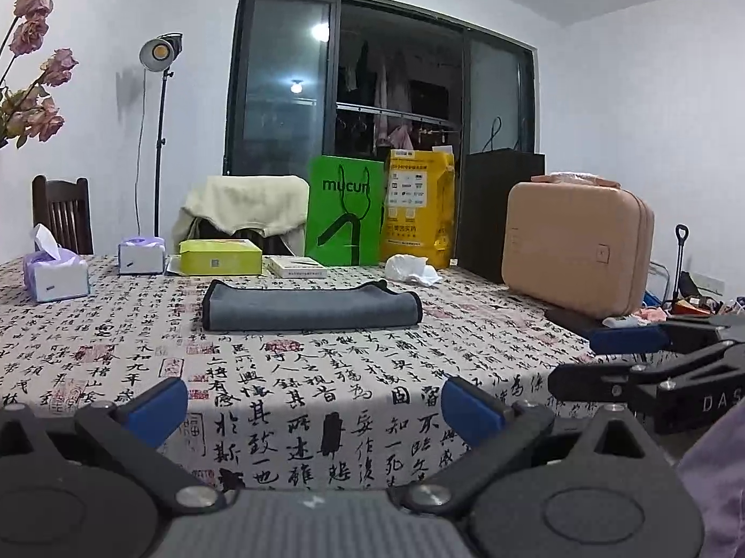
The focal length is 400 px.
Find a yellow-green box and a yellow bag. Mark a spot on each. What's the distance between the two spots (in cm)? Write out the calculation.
Yellow-green box: pixel (221, 257), depth ≈ 80.8 cm
Yellow bag: pixel (419, 206), depth ≈ 100.6 cm
Gap in the image plane ≈ 48.6 cm
Depth gap = 100.6 - 80.8 = 19.8 cm
Distance = sqrt(gap in the image plane^2 + depth gap^2) = sqrt(48.6^2 + 19.8^2) = 52.5 cm
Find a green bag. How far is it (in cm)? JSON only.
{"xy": [344, 217], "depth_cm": 98.9}
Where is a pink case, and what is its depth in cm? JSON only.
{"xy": [579, 246], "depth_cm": 60.4}
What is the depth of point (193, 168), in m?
2.152
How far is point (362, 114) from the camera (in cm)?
311.9
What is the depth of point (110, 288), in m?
0.661
